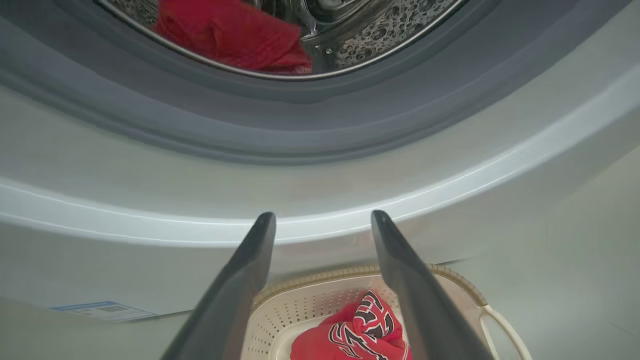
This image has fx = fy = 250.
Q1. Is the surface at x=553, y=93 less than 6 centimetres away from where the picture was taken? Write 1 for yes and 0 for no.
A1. 0

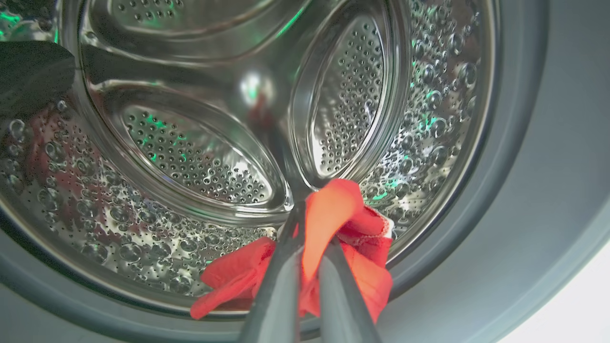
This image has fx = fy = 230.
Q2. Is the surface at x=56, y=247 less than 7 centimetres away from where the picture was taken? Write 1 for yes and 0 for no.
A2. 0

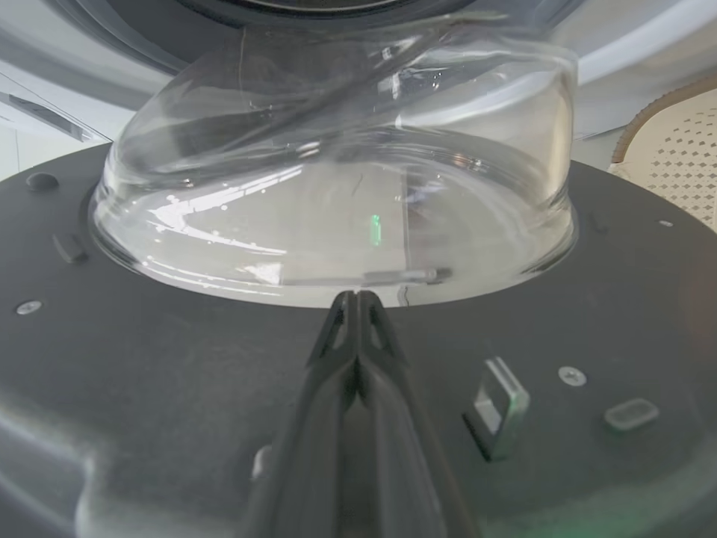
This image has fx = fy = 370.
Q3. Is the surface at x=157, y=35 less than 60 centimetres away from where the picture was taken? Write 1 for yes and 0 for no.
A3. 1

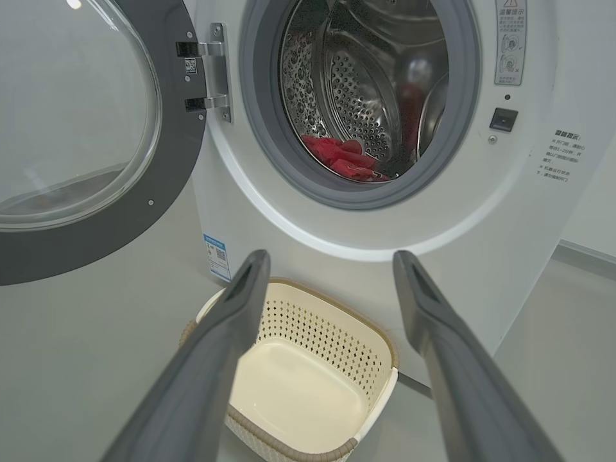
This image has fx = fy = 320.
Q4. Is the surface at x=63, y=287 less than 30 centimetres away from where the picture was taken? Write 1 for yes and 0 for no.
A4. 0

